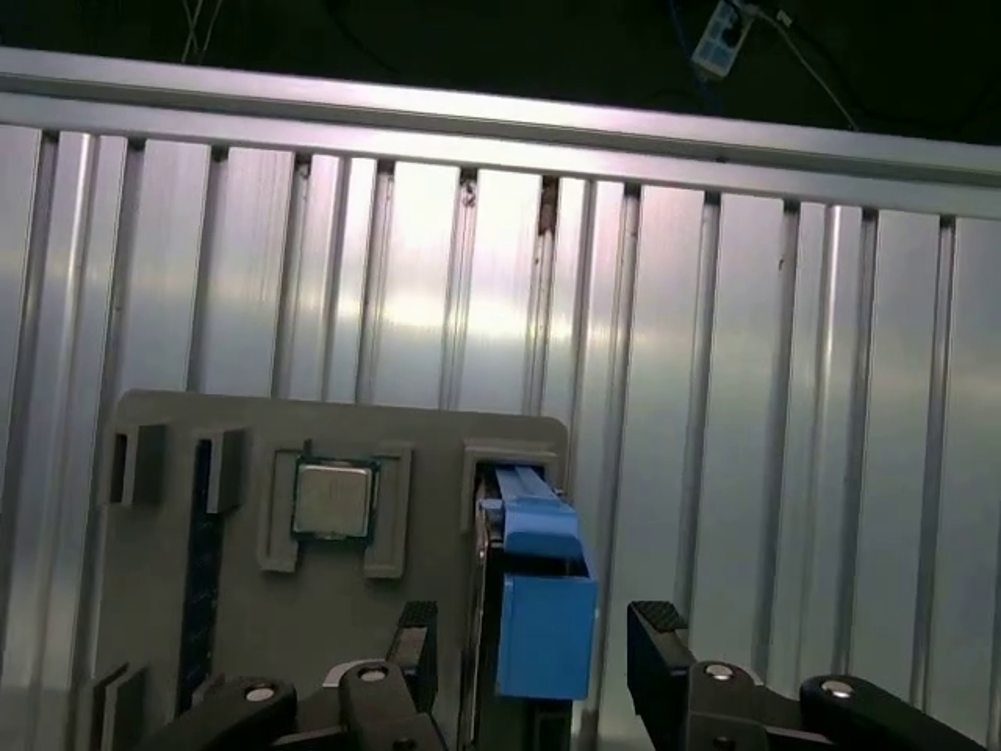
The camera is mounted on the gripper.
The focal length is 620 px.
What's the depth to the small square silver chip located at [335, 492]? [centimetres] About 27.2 centimetres.
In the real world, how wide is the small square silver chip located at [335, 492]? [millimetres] About 32 millimetres.
